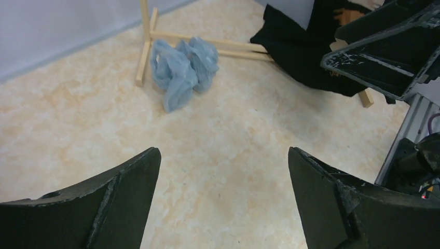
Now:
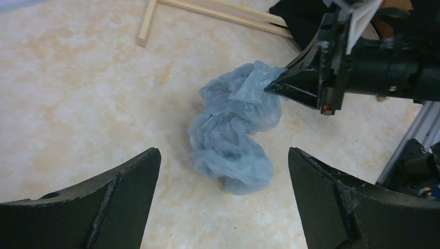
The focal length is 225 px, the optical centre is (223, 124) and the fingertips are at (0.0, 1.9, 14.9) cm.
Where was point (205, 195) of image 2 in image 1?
[207, 213]
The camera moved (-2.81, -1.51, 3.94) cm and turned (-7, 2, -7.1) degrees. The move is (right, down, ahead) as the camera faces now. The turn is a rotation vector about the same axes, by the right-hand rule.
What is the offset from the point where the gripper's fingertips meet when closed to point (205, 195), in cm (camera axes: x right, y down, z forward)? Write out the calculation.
Match in image 1: (207, 213)
Lens distortion: small
Without the rotation = (207, 213) rotated by (7, -2, 7.1) degrees = (191, 180)
Disparity in y = 180 - 195 = -15 px
Pixels from centre = 180 - 124 = 56 px
Depth = (focal length * move down - pixels from centre * move ahead) / disparity = (225 * (-1.51) - 56 * 3.94) / (-15) = (-339.75 - 220.64) / (-15) = -560.39 / (-15) = 37.4 cm
Right of the camera = (x - centre x) * depth / focal length = (205 - 223) * 37.4 / 225 = -3.0 cm
Down from the camera = (y - centre y) * depth / focal length = (195 - 124) * 37.4 / 225 = 11.8 cm
From the fingertips = (right, down, depth) - fingertips = (-3.0, 11.8, 37.4) - (0.0, 1.9, 14.9) = (-3.0, 9.9, 22.5) cm
Between the fingers? no
